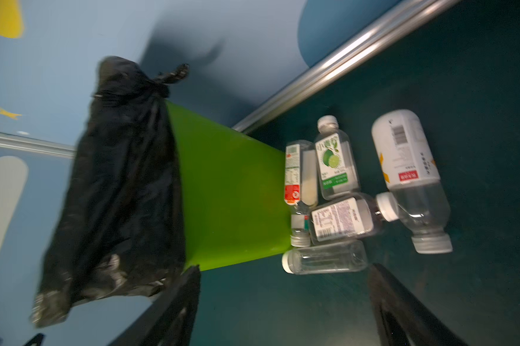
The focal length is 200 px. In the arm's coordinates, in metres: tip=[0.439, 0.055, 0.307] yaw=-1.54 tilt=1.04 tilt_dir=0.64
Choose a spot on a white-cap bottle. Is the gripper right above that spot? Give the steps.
White-cap bottle: pixel (410, 171)
Where the gripper would land: (416, 245)
Offset right in the picture ≈ 0.022 m (as if seen from straight overhead; perspective puts the point's pixel left of the landing spot)
Offset up in the picture ≈ 0.090 m
Picture right, in the arm's axes = (cos(yaw), sin(yaw)) = (cos(-1.54), sin(-1.54)) = (0.031, -1.000)
Picture up, in the arm's axes = (-sin(yaw), cos(yaw)) = (1.000, 0.031)
Move = offset right * picture right + offset up * picture up = 0.022 * (0.031, -1.000) + 0.090 * (1.000, 0.031) = (0.091, -0.019) m
New position = tip + move = (0.439, 0.055) + (0.091, -0.019) = (0.530, 0.036) m
Distance to move = sqrt(0.091^2 + (-0.019)^2) = 0.093 m
Lined up (within 0.02 m)? 0.093 >= 0.02, so no
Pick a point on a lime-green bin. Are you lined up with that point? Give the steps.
Lime-green bin: pixel (236, 216)
Where the gripper would land: (416, 245)
Offset right in the picture ≈ -0.217 m
Offset up in the picture ≈ 0.043 m
Picture right, in the arm's axes = (cos(yaw), sin(yaw)) = (cos(-1.54), sin(-1.54)) = (0.031, -1.000)
Picture up, in the arm's axes = (-sin(yaw), cos(yaw)) = (1.000, 0.031)
Move = offset right * picture right + offset up * picture up = -0.217 * (0.031, -1.000) + 0.043 * (1.000, 0.031) = (0.036, 0.218) m
New position = tip + move = (0.439, 0.055) + (0.036, 0.218) = (0.475, 0.273) m
Distance to move = sqrt(0.036^2 + 0.218^2) = 0.221 m
Lined up (within 0.02 m)? 0.221 >= 0.02, so no
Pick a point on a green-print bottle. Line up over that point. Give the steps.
Green-print bottle: pixel (337, 167)
Where the gripper would land: (416, 245)
Offset right in the picture ≈ -0.094 m
Offset up in the picture ≈ 0.126 m
Picture right, in the arm's axes = (cos(yaw), sin(yaw)) = (cos(-1.54), sin(-1.54)) = (0.031, -1.000)
Picture up, in the arm's axes = (-sin(yaw), cos(yaw)) = (1.000, 0.031)
Move = offset right * picture right + offset up * picture up = -0.094 * (0.031, -1.000) + 0.126 * (1.000, 0.031) = (0.123, 0.098) m
New position = tip + move = (0.439, 0.055) + (0.123, 0.098) = (0.562, 0.153) m
Distance to move = sqrt(0.123^2 + 0.098^2) = 0.157 m
Lined up before moving (within 0.02 m)? 0.157 >= 0.02, so no
